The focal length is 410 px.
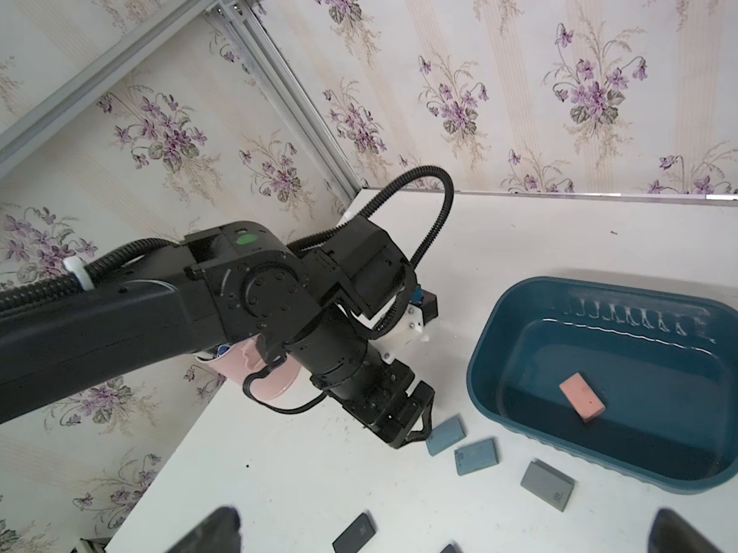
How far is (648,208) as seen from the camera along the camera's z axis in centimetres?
49.1

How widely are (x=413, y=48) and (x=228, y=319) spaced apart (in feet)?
1.599

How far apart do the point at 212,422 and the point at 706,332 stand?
0.685 metres

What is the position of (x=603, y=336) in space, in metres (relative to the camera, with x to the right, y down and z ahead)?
(0.261, 0.062, 0.416)

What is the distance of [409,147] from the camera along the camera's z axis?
0.754 m

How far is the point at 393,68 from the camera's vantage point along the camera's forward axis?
0.654 m

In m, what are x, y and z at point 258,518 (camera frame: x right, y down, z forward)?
(-0.135, 0.285, 0.532)

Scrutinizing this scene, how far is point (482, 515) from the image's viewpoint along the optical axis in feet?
1.266

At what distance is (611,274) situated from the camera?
1.523ft

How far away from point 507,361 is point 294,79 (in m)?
0.617

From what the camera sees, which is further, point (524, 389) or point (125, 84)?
point (125, 84)

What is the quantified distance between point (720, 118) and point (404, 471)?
527 mm

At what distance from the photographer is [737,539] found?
0.881ft

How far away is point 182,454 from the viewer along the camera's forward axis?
2.237 feet

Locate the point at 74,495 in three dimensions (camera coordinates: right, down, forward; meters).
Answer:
(-0.434, 0.310, 0.681)

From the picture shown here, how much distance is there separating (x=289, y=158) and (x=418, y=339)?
1.525 ft

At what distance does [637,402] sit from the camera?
36.2 centimetres

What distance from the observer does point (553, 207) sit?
0.581 meters

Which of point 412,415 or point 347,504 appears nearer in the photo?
point 412,415

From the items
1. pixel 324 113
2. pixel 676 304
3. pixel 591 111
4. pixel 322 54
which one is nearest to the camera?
pixel 676 304

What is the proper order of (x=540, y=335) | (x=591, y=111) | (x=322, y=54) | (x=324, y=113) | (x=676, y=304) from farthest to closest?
(x=324, y=113), (x=322, y=54), (x=591, y=111), (x=540, y=335), (x=676, y=304)

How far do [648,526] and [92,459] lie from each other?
759 millimetres

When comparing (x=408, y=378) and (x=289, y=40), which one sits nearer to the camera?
(x=408, y=378)
